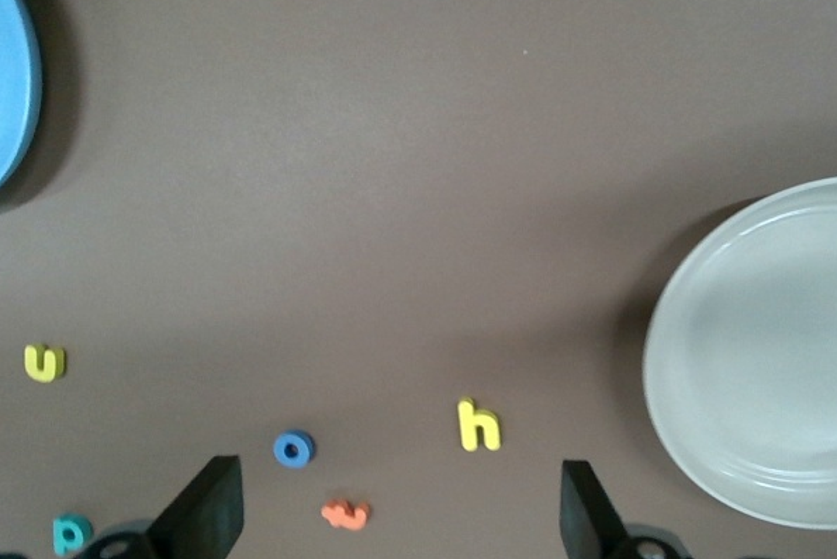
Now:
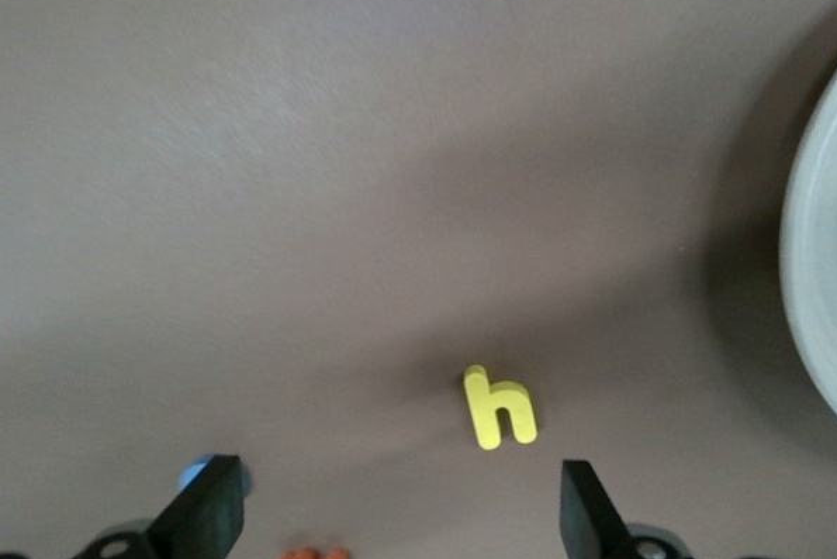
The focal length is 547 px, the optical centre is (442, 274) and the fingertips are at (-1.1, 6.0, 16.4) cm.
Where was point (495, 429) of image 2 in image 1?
[474, 438]
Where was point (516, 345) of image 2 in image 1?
[493, 385]
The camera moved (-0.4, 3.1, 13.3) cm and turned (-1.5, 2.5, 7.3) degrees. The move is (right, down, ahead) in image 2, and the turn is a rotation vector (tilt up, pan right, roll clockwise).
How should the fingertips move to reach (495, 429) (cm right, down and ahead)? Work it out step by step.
In image 1: (474, 438)
Lens distortion: small
Corrected for the turn = (474, 438) rotated by (1.5, -2.5, -7.3) degrees = (469, 418)
Parallax in x = 469 - 495 = -26 px
Pixels from centre = 469 - 442 = 27 px
Depth = (focal length * move right - pixels from centre * move ahead) / parallax = (547 * (-0.4) - 27 * 13.3) / (-26) = (-218.8 - 359.1) / (-26) = -577.9 / (-26) = 22.2 cm
Right of the camera = (x - centre x) * depth / focal length = (495 - 442) * 22.2 / 547 = 2.2 cm
Down from the camera = (y - centre y) * depth / focal length = (429 - 274) * 22.2 / 547 = 6.3 cm
From the fingertips = (right, down, depth) - fingertips = (2.2, 6.3, 22.2) - (-1.1, 6.0, 16.4) = (3.3, 0.3, 5.8) cm
If I closed now, would that point be between the fingertips? no
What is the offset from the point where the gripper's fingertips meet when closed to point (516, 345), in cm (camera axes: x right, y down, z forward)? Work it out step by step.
In image 1: (493, 385)
Lens distortion: small
Corrected for the turn = (493, 385) rotated by (1.5, -2.5, -7.3) degrees = (482, 364)
Parallax in x = 482 - 516 = -34 px
Pixels from centre = 482 - 442 = 40 px
Depth = (focal length * move right - pixels from centre * move ahead) / parallax = (547 * (-0.4) - 40 * 13.3) / (-34) = (-218.8 - 532) / (-34) = -750.8 / (-34) = 22.1 cm
Right of the camera = (x - centre x) * depth / focal length = (516 - 442) * 22.1 / 547 = 3.0 cm
Down from the camera = (y - centre y) * depth / focal length = (345 - 274) * 22.1 / 547 = 2.9 cm
From the fingertips = (right, down, depth) - fingertips = (3.0, 2.9, 22.1) - (-1.1, 6.0, 16.4) = (4.1, -3.1, 5.7) cm
If I closed now, would that point be between the fingertips? no
